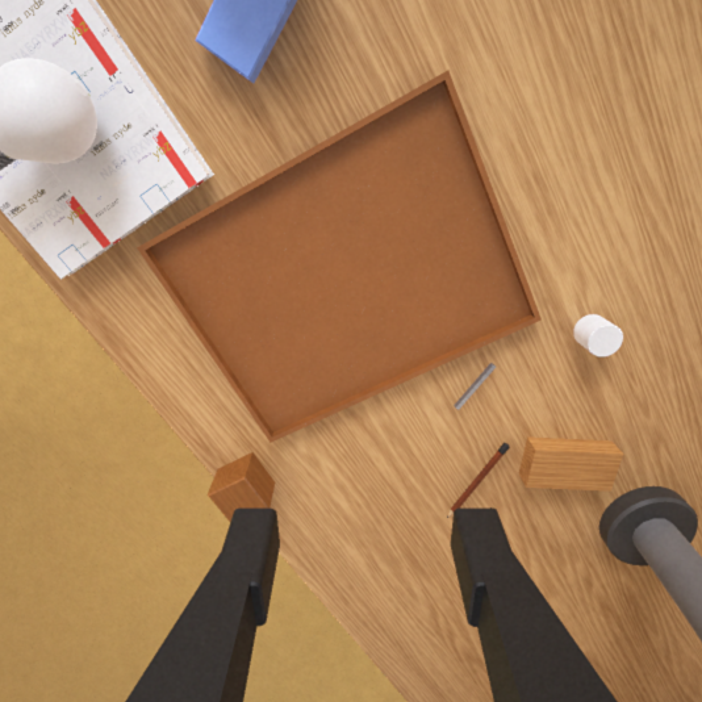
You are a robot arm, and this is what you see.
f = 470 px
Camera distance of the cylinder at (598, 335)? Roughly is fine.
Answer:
39 cm
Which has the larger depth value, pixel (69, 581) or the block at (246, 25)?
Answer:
Pixel (69, 581)
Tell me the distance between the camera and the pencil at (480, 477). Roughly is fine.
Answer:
47 cm
